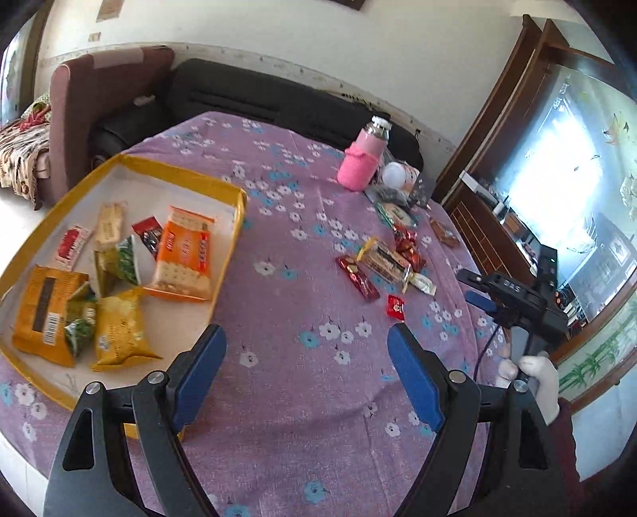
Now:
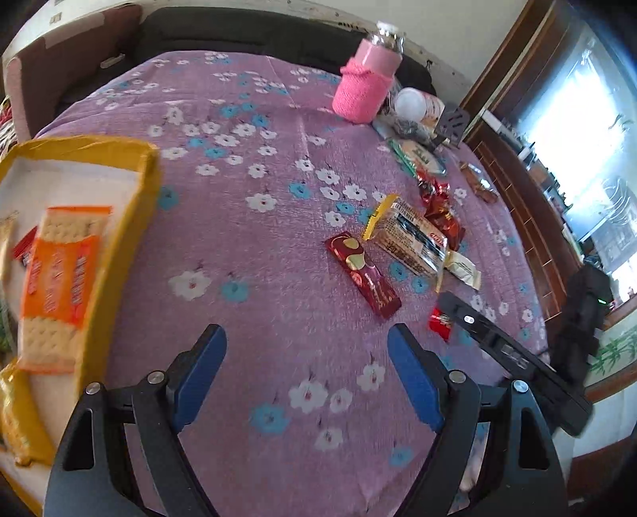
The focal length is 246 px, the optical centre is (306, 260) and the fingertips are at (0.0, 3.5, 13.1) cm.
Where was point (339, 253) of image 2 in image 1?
[343, 263]
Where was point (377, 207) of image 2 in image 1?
[365, 244]
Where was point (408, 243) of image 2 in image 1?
[383, 263]
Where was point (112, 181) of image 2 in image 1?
[208, 205]
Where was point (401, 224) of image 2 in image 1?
[379, 252]
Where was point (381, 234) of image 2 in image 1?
[367, 258]
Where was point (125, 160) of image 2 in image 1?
[221, 195]
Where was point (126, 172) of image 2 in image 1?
[219, 202]
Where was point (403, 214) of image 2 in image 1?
[381, 247]
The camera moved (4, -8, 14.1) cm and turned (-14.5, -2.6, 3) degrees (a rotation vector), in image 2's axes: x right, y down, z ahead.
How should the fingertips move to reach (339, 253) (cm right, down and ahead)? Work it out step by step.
Match in image 1: (343, 263)
Lens distortion: small
With the camera's turn undone = (343, 263) rotated by (14.5, 2.6, -3) degrees = (354, 197)
Parallax in y = 197 - 253 = -56 px
Pixels from centre = 197 - 260 = -63 px
Depth = (focal length · move down - pixels from centre · move ahead) / parallax = (246 · (-8) - (-63) · 14.1) / (-56) = (-1968 - (-888.3)) / (-56) = -1079.7 / (-56) = 19.3 cm
Right of the camera = (x - centre x) · depth / focal length = (339 - 306) · 19.3 / 246 = 2.6 cm
Down from the camera = (y - centre y) · depth / focal length = (253 - 260) · 19.3 / 246 = -0.5 cm
Offset = (right, down, depth) - fingertips = (2.6, -0.5, 19.3) - (0.0, 3.5, 13.1) = (2.6, -4.0, 6.2) cm
Would closing now pinch that exact spot? no
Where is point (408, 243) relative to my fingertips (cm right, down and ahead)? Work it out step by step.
Match in image 1: (383, 263)
Lens distortion: small
With the camera's turn undone = (383, 263) rotated by (14.5, 2.6, -3) degrees = (397, 195)
Parallax in y = 195 - 243 = -48 px
Pixels from centre = 195 - 260 = -65 px
Depth = (focal length · move down - pixels from centre · move ahead) / parallax = (246 · (-8) - (-65) · 14.1) / (-48) = (-1968 - (-916.5)) / (-48) = -1051.5 / (-48) = 21.9 cm
Right of the camera ≈ 9.7 cm
Down from the camera ≈ -1.6 cm
Offset = (right, down, depth) - fingertips = (9.7, -1.6, 21.9) - (0.0, 3.5, 13.1) = (9.7, -5.1, 8.8) cm
Would closing now pinch that exact spot? no
